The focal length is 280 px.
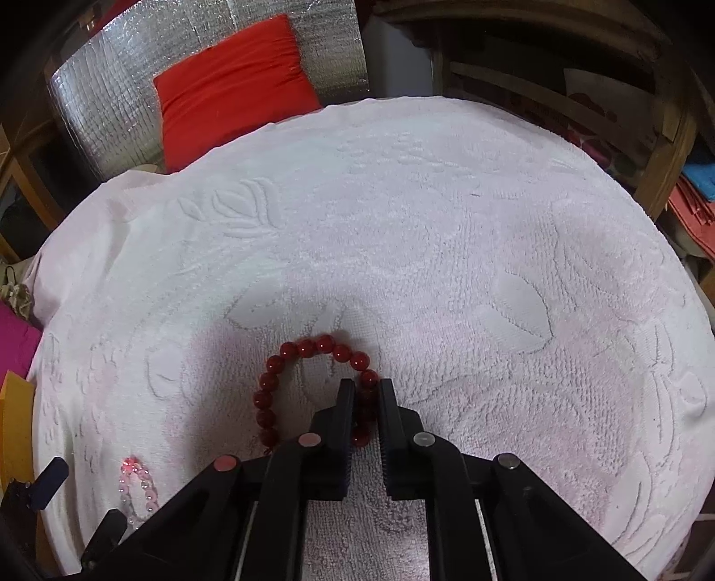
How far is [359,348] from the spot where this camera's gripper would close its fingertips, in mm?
22

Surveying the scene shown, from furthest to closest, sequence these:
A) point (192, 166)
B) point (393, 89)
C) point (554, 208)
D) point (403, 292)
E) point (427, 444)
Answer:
point (393, 89) > point (192, 166) > point (554, 208) > point (403, 292) > point (427, 444)

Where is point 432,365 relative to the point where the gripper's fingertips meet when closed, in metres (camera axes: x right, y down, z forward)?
(0.033, -0.013, -0.001)

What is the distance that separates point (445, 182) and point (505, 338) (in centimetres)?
14.0

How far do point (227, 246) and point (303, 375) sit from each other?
0.130 metres

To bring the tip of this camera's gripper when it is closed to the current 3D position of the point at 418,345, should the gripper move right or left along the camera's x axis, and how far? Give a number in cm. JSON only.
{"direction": "right", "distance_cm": 2.7}

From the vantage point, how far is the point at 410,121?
28.4 centimetres

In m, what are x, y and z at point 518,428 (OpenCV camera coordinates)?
(0.072, 0.052, 0.105)

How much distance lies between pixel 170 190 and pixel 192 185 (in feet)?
0.245

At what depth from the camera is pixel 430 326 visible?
0.454 ft

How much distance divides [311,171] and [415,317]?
18.5cm

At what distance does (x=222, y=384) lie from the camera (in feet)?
0.435

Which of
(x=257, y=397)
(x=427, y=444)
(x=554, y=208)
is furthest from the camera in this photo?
(x=554, y=208)

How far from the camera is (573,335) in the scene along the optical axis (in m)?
0.121

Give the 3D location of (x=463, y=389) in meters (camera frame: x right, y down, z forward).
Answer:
(0.047, 0.035, 0.120)

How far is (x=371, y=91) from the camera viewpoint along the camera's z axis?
661 millimetres

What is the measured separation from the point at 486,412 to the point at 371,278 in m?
0.095

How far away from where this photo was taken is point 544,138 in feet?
0.804

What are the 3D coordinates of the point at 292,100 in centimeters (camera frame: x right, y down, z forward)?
(-15.8, -49.1, 47.1)

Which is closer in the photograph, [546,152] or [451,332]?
[451,332]

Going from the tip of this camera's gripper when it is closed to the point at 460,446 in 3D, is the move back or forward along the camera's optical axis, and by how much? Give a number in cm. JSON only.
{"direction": "back", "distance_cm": 2.3}

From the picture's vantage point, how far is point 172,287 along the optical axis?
0.181 metres

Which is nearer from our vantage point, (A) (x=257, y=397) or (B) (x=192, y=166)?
(A) (x=257, y=397)

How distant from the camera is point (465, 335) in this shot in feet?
0.437

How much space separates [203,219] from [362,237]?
17.6 cm

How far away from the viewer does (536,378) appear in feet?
0.378

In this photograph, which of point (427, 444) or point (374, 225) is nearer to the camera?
point (427, 444)
